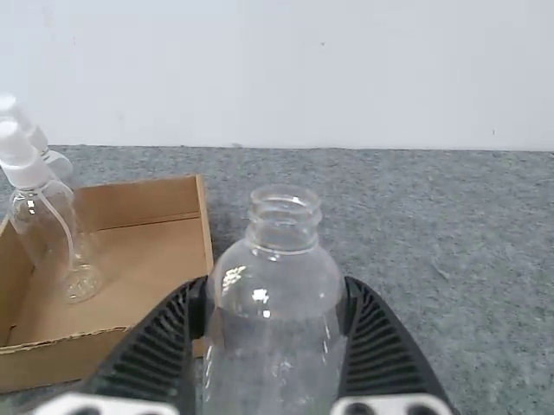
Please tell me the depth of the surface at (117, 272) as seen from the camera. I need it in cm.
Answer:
33.5 cm
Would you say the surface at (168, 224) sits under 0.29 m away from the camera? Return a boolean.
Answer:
false
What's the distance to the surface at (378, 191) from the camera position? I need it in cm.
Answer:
43.6 cm
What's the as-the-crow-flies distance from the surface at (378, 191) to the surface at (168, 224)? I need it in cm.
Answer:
22.8 cm
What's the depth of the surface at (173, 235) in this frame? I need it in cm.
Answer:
36.8 cm
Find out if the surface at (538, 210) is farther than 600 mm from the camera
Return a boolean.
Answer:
false
